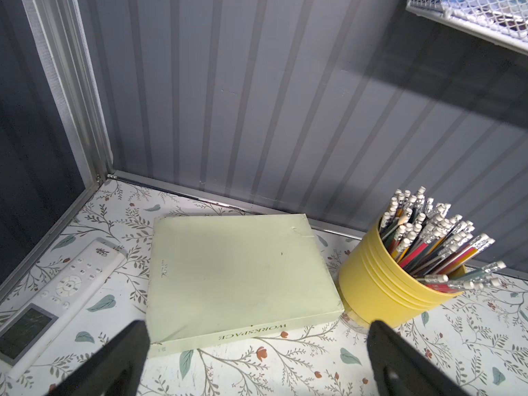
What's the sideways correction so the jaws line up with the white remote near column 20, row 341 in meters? left 0.259
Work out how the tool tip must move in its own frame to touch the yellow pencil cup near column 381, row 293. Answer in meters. right 0.158, down 0.141 and forward 0.147
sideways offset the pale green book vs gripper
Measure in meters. left 0.021
